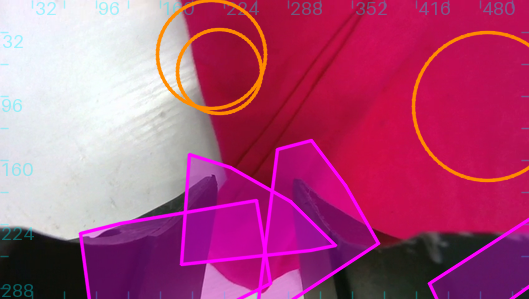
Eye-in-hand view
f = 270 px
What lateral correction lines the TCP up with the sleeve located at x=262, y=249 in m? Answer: 0.005 to the right
